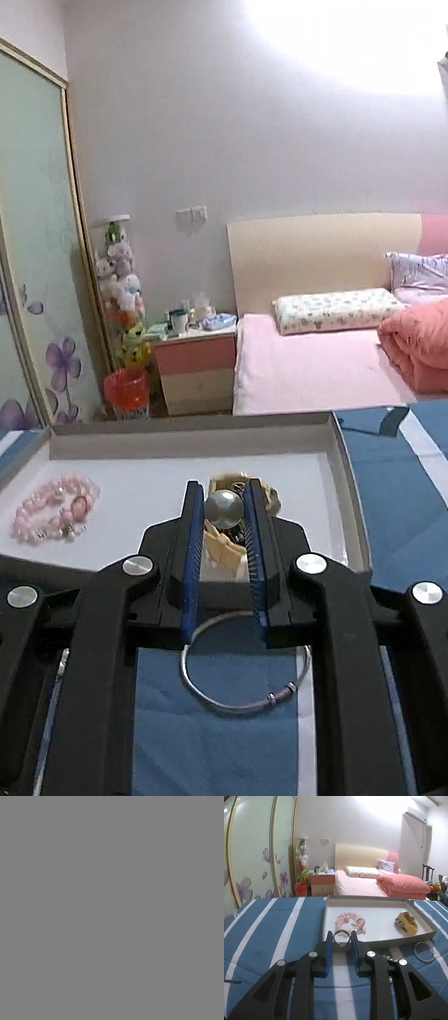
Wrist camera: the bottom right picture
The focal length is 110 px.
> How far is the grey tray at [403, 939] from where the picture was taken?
~19.5 cm
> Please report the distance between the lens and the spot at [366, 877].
~174.9 cm
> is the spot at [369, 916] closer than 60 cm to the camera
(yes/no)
yes
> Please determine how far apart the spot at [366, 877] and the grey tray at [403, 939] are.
~170.9 cm
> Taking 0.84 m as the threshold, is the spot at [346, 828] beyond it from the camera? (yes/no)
yes
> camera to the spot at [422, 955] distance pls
~17.4 cm
